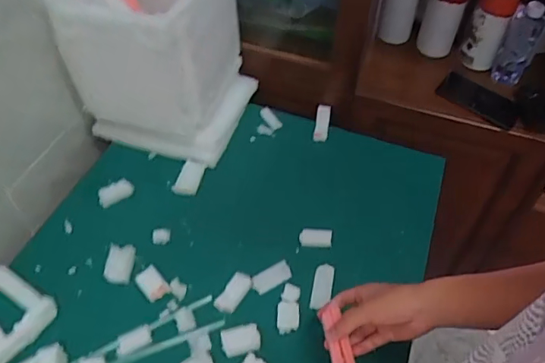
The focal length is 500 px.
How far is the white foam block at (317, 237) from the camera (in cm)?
82.0
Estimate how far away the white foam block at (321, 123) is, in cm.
99.0
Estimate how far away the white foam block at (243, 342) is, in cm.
68.9
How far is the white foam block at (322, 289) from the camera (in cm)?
76.5
